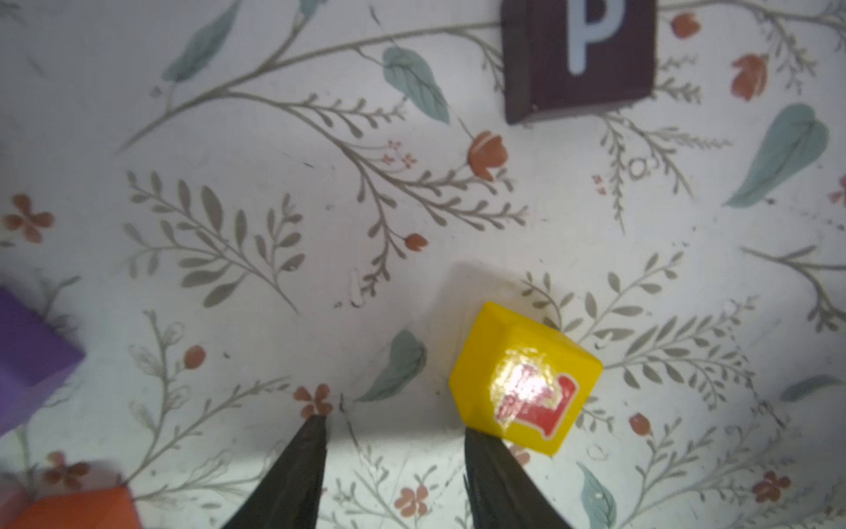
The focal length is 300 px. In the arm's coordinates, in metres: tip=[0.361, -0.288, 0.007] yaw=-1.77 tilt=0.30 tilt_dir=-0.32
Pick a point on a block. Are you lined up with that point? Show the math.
Block: at (524, 377)
Going straight down, the gripper lands at: (402, 411)
Offset right in the picture ~ 0.032 m
Offset up in the picture ~ 0.025 m
Picture right, in the arm's axes = (cos(yaw), sin(yaw)) = (cos(-1.77), sin(-1.77)) = (-0.198, -0.980)
Picture up, in the arm's axes = (-sin(yaw), cos(yaw)) = (0.980, -0.198)
Move = offset right * picture right + offset up * picture up = 0.032 * (-0.198, -0.980) + 0.025 * (0.980, -0.198) = (0.018, -0.036) m
New position = tip + move = (0.361, -0.288) + (0.018, -0.036) = (0.379, -0.324) m
Distance to move = sqrt(0.018**2 + (-0.036)**2) = 0.040 m
Lined up (within 0.02 m)? 0.040 >= 0.02, so no
